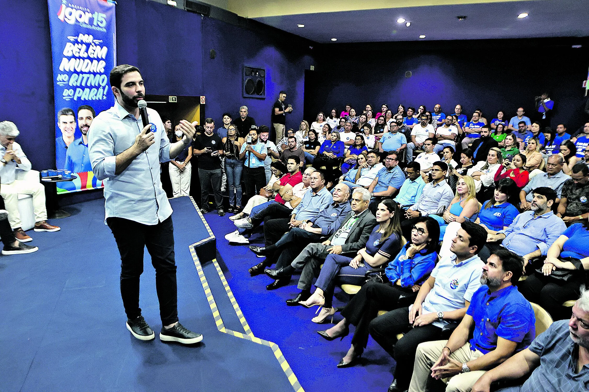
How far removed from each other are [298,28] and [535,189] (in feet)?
24.9

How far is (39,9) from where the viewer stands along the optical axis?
514 cm

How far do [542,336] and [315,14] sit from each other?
25.0 ft

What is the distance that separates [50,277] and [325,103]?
10.7 meters

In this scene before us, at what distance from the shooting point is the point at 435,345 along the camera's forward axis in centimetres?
233

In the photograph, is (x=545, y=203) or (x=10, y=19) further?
(x=10, y=19)

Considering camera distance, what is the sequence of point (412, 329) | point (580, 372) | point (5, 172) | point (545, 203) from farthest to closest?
point (5, 172) > point (545, 203) > point (412, 329) > point (580, 372)

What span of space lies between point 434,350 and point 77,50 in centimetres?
569

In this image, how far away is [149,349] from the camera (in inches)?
89.1

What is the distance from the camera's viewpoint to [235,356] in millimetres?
2277

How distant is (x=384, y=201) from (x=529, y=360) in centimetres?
177

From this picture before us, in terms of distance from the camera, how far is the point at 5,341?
2.34m

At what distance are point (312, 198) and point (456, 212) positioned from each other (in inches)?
61.0

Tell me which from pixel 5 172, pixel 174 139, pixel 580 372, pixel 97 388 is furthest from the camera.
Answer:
pixel 174 139

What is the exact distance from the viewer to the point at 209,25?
7.83m

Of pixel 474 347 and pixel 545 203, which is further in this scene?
pixel 545 203

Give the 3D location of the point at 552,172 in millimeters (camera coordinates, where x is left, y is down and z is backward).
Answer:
(-2798, -253, -4469)

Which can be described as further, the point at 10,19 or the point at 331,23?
the point at 331,23

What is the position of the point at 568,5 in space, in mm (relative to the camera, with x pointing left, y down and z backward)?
(-4511, -3143, -6777)

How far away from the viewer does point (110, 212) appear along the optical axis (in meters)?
2.01

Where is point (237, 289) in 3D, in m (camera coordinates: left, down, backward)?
(0.59, 0.95, -4.20)

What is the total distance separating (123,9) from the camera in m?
6.20

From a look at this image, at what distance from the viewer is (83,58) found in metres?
5.65
